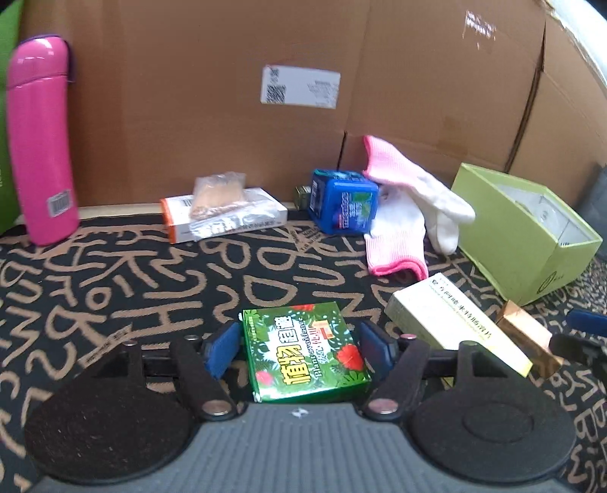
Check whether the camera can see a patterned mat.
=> yes
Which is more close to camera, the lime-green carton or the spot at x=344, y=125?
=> The lime-green carton sits closer.
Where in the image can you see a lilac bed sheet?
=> The camera can't see the lilac bed sheet from here.
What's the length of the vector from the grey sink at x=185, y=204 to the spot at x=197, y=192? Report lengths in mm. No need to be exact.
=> I can't spot any grey sink.
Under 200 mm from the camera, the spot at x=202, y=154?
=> no
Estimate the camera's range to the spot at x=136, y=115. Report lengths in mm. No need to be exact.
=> The spot at x=136, y=115 sits about 221 mm away.
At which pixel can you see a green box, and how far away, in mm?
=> x=307, y=360, 121 mm
